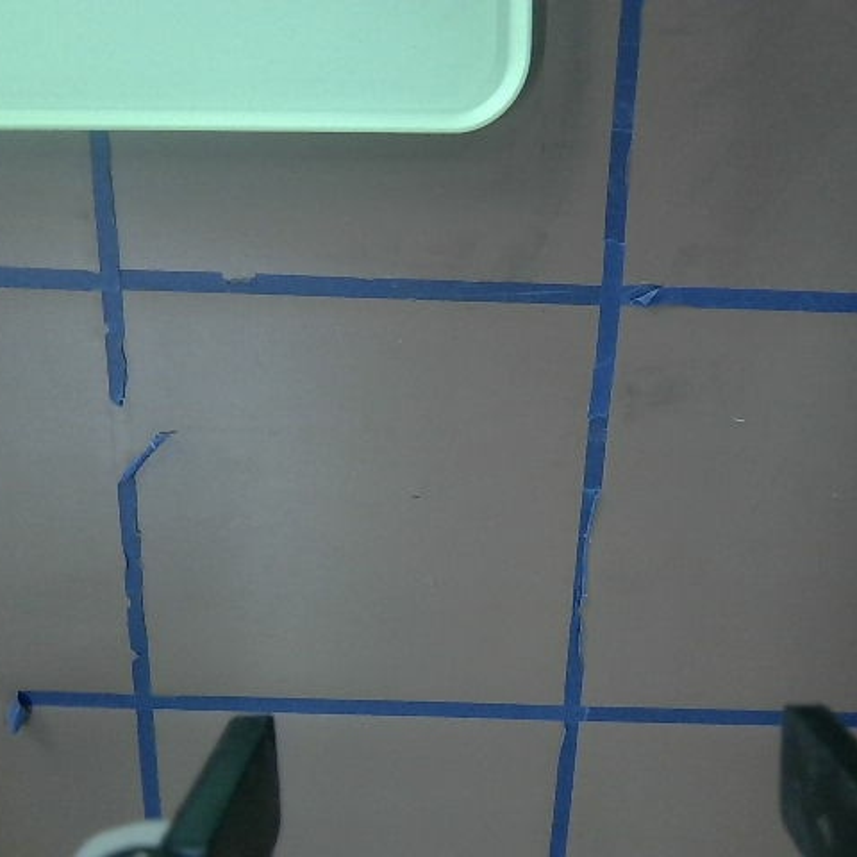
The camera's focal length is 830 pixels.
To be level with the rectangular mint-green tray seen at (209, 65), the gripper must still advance 23 centimeters.
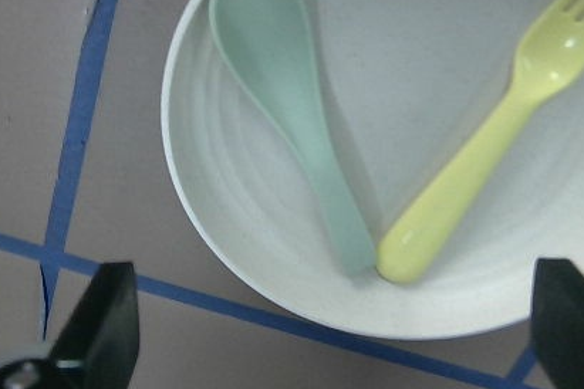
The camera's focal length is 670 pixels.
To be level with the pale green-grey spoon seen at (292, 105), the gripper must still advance 11 centimeters.
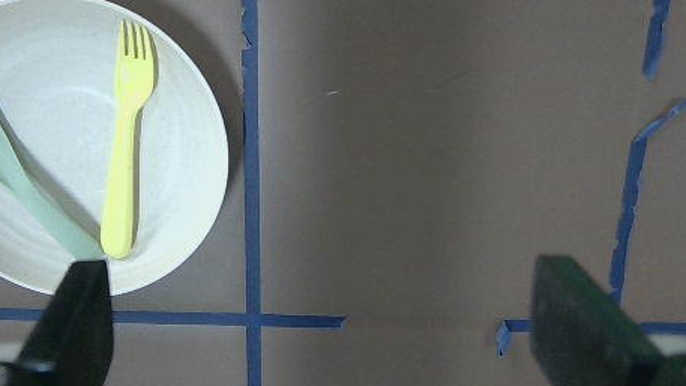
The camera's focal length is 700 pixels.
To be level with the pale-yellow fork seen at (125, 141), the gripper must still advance 27 centimeters.
